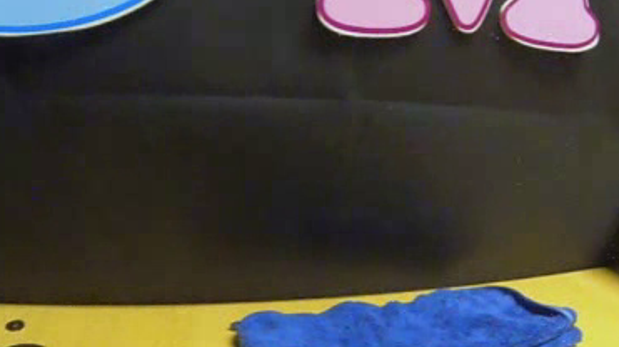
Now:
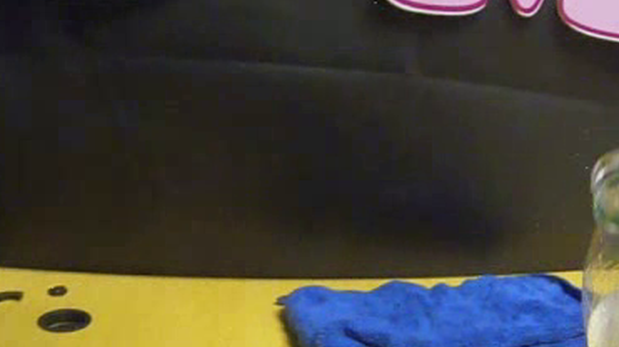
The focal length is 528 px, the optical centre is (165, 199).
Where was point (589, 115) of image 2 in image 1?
[536, 127]
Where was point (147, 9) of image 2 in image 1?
[84, 46]
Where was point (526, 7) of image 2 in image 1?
[467, 23]
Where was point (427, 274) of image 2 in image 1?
[379, 292]
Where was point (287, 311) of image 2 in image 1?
[239, 337]
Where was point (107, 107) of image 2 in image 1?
[50, 144]
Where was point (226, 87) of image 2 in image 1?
[165, 120]
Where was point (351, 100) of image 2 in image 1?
[291, 128]
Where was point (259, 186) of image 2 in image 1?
[205, 214]
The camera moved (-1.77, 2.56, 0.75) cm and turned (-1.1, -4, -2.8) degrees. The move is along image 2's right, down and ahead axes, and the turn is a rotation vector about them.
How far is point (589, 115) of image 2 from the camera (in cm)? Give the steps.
Match in image 1: (536, 127)
Lens distortion: too large to triangulate
Depth ≈ 42.4 cm
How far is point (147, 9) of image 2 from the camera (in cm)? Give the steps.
Match in image 1: (84, 46)
Lens distortion: too large to triangulate
Depth ≈ 45.0 cm
